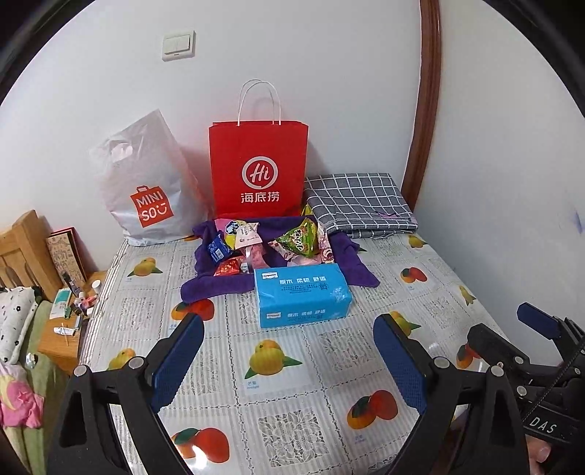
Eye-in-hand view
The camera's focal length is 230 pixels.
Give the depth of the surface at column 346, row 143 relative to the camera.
0.633 m
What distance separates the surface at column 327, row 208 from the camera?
0.579 m
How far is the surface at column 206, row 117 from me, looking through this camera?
0.488 m
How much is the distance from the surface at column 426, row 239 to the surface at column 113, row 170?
0.995 m
